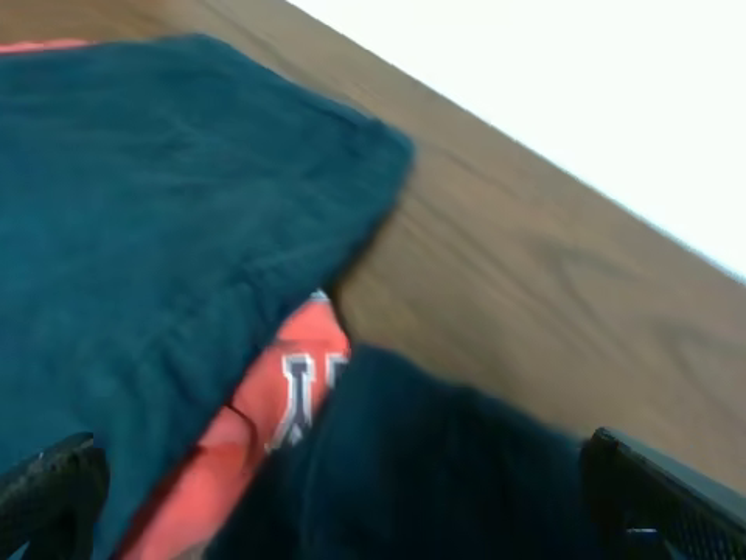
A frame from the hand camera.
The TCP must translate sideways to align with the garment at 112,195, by eleven centimetres to the left.
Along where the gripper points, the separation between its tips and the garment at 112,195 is fifteen centimetres.
